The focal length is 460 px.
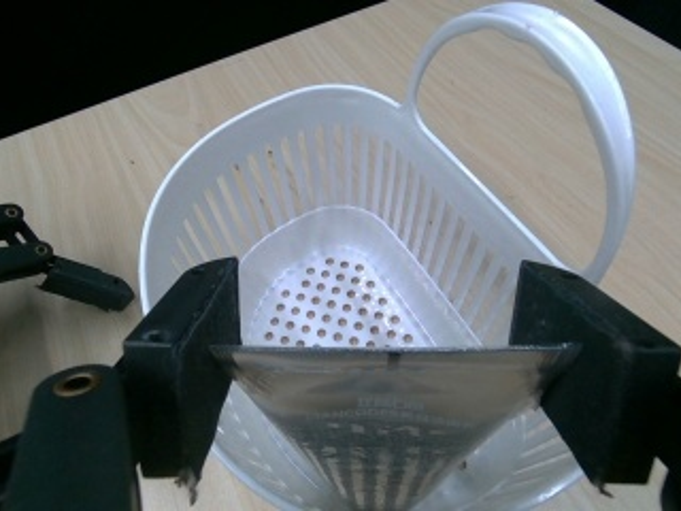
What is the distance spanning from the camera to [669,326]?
0.23 metres

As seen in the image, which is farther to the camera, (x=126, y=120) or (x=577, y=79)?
(x=126, y=120)

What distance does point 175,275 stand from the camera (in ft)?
0.52

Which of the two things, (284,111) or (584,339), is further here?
(284,111)

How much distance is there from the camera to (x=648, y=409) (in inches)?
2.66

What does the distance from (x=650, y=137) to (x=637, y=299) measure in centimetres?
13.0

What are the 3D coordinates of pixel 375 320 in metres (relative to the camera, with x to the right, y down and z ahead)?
(0.018, 0.033, 0.237)

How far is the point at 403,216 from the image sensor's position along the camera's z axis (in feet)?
0.70

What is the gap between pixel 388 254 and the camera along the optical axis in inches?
9.54

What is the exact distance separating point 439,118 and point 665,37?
1133 millimetres

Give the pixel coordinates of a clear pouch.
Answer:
[379,409]

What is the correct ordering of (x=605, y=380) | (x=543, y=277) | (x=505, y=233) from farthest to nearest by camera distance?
(x=505, y=233), (x=543, y=277), (x=605, y=380)

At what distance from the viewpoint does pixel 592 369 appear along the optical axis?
0.07 metres

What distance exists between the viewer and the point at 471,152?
306 millimetres

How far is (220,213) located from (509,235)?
0.12 metres

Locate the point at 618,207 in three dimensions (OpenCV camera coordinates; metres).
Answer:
(0.064, -0.011, 0.108)

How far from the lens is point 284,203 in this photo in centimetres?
22.4

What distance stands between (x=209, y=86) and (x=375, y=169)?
206 mm
